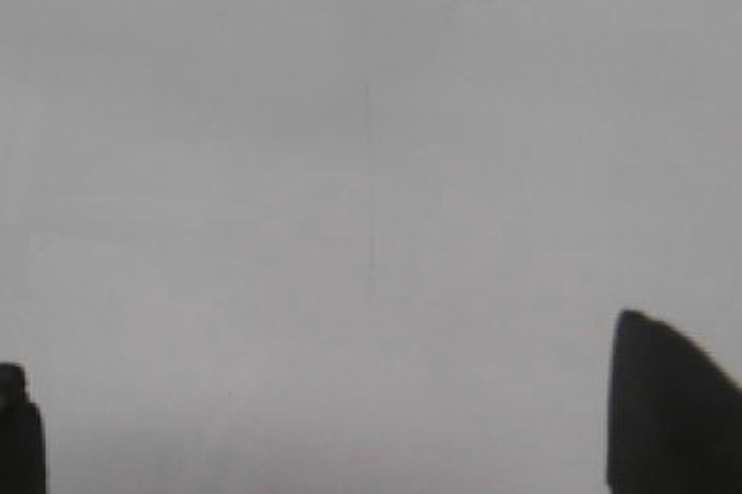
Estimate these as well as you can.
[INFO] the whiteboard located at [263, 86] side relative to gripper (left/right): left
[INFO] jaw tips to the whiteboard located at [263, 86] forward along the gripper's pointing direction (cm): 21.0
